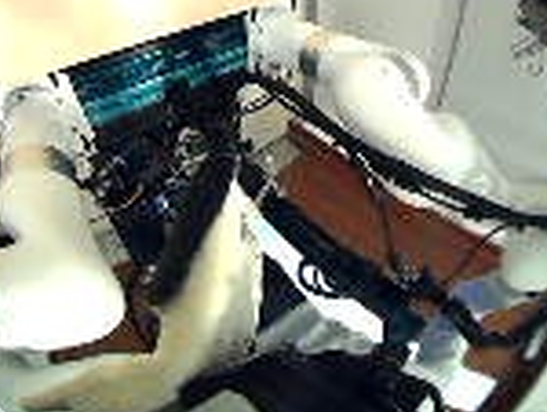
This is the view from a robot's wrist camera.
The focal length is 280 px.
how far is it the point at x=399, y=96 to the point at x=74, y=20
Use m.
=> 0.412 metres.
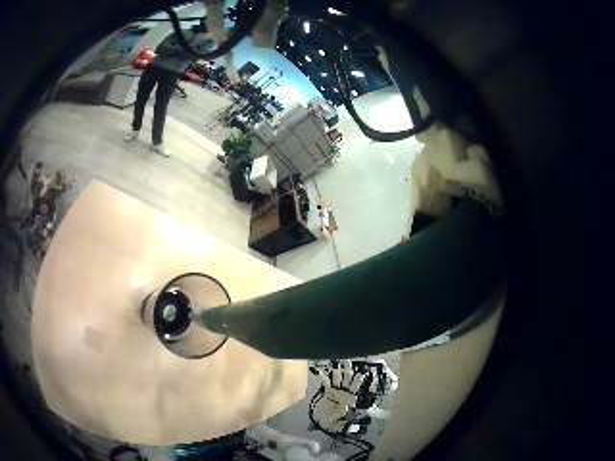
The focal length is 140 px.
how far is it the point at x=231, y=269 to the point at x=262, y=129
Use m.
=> 1.834 metres.
